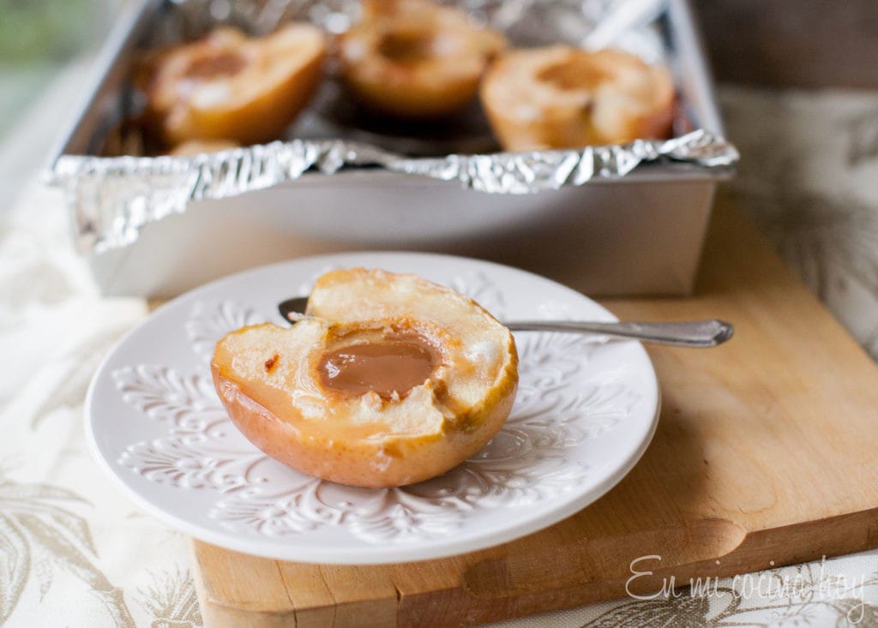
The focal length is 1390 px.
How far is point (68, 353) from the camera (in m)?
0.49
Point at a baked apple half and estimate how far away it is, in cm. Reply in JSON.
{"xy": [372, 379], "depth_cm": 38.2}
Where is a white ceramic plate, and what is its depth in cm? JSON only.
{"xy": [367, 524], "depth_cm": 36.3}
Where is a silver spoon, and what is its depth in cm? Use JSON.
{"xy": [632, 331], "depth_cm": 42.8}
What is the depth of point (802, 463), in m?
0.41
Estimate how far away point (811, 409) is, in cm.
43.2
